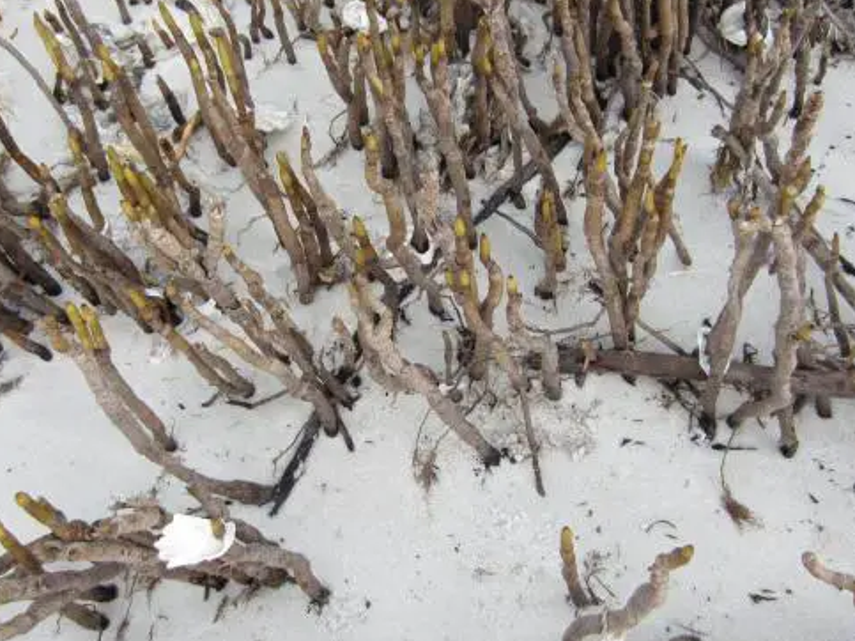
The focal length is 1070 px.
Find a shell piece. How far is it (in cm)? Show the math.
Location: (193, 540)
Edges: (156, 548), (234, 532)
Apparent size = √((234 − 156)² + (548 − 532)²) = 80 px
Real size ≈ 4.7 cm
Distance from the camera = focal length × real size / apparent size = 1070 × 4.7 / 80 = 62.9 cm
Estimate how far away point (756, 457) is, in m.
0.795
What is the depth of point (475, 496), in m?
0.802
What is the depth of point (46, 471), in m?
0.858
